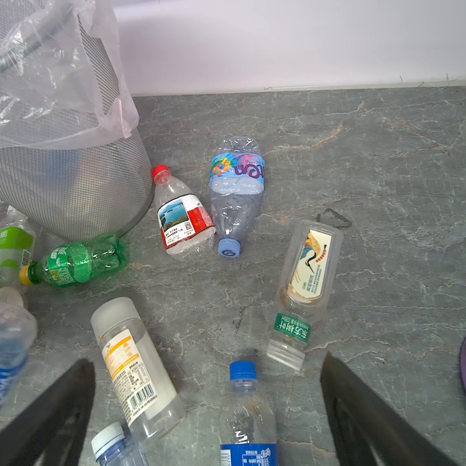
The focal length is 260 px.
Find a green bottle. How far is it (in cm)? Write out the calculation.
Position in the image: (76, 262)
Edge pixels: (20, 278), (123, 251)
Apparent size = sqrt((123 - 20)**2 + (278 - 251)**2) = 106 px
Real size ~ 16.5 cm
Depth = focal length * real size / apparent size = 260 * 16.5 / 106 = 40.5 cm
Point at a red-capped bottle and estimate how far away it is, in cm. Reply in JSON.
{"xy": [183, 217], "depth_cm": 40.4}
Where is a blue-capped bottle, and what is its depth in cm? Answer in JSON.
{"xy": [246, 407], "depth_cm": 27.1}
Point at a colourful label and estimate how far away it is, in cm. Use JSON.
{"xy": [236, 189], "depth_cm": 40.2}
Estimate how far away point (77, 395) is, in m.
0.086
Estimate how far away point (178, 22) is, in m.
0.526
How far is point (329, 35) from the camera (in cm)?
48.7
